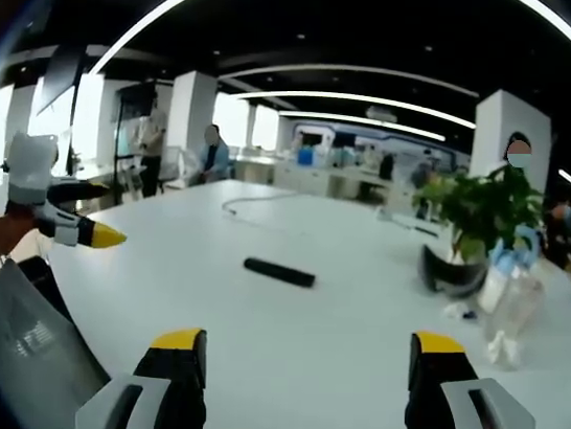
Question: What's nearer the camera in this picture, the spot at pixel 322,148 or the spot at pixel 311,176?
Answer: the spot at pixel 311,176

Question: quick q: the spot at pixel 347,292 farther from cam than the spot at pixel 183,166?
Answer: nope

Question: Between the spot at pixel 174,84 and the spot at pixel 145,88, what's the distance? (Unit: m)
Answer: about 3.07 m

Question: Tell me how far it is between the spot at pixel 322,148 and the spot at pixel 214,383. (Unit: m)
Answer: about 3.71 m

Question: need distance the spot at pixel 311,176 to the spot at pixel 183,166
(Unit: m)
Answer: about 1.99 m

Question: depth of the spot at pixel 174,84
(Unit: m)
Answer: about 3.69 m

